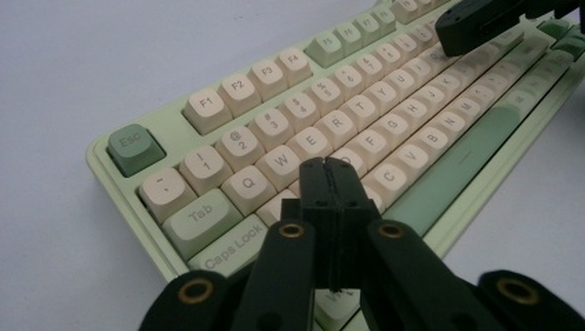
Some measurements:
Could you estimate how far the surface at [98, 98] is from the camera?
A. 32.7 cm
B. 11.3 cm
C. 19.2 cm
C
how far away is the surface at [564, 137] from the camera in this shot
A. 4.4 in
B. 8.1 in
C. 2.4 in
B
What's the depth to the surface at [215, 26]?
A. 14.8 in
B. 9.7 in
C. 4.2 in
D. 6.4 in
B
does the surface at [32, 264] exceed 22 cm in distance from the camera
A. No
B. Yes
A
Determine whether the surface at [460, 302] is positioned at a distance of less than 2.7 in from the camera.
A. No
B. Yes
B
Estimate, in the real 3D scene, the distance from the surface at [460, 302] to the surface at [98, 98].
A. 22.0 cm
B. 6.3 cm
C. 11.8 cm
A
